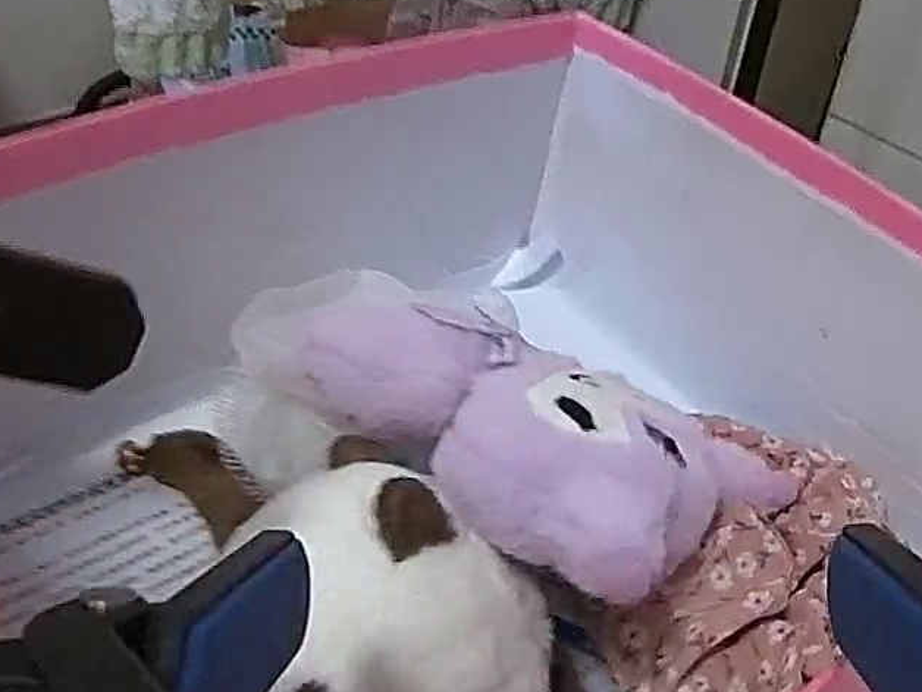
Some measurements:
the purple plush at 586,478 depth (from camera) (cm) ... 21.9
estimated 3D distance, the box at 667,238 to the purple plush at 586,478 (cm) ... 15.2
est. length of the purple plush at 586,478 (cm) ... 10.9
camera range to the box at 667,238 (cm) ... 35.7
